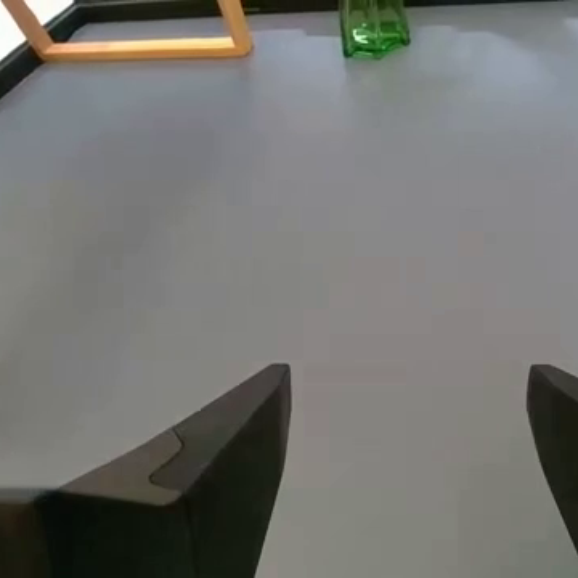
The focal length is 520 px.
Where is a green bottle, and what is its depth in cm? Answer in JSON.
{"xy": [381, 34], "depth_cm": 42.5}
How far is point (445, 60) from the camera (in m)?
0.415
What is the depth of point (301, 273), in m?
0.298
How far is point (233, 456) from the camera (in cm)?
7.2
